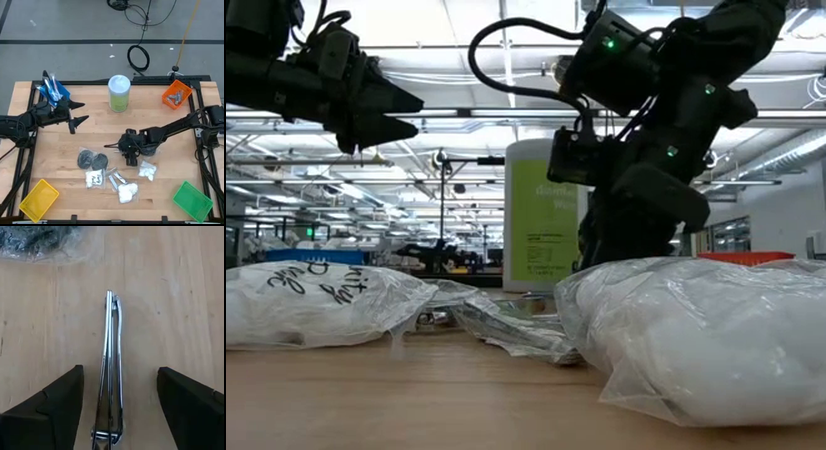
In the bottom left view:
- In the wrist cam, what up/down offset separates the end effector's pointing axis from the nail clipper at (110, 369) in mm?
- 7 millimetres up in the wrist view.
- Measure the sideways offset of the nail clipper at (110, 369) from the jaws. [mm]
- 5 millimetres left, roughly.
